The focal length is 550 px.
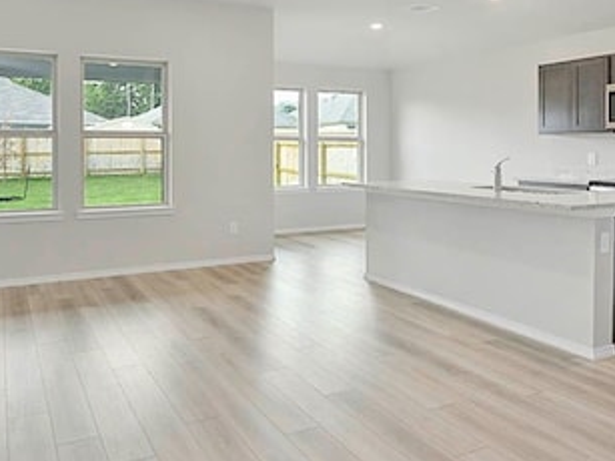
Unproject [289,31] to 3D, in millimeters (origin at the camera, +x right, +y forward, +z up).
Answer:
(-231, 6357, 2412)

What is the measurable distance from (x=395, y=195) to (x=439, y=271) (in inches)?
29.0

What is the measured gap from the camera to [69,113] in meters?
4.70

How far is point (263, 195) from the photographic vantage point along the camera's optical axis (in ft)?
19.2

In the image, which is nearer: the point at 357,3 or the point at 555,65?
the point at 357,3

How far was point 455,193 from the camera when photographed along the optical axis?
4192 mm

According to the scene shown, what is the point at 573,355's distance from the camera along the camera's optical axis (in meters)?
3.60

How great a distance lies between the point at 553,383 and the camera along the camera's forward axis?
3168 mm

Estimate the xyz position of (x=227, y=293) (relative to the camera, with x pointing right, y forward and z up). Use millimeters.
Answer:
(-700, 4673, -509)

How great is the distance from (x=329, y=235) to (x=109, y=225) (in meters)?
3.77

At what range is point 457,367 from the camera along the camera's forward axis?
331 centimetres

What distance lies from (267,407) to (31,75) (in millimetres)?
3704

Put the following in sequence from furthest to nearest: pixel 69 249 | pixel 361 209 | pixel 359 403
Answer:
pixel 361 209, pixel 69 249, pixel 359 403

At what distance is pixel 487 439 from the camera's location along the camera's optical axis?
8.37 ft

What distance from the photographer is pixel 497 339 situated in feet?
12.5

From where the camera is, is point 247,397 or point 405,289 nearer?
point 247,397

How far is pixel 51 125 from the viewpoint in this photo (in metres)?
4.69

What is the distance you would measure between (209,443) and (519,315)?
2417 mm

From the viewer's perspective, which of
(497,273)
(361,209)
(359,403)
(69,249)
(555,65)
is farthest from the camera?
(361,209)

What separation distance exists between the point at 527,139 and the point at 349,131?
2.68 meters

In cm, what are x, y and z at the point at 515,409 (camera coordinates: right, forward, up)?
(93, 284, -80)

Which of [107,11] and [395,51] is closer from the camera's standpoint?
[107,11]

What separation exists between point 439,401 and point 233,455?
1.08 m
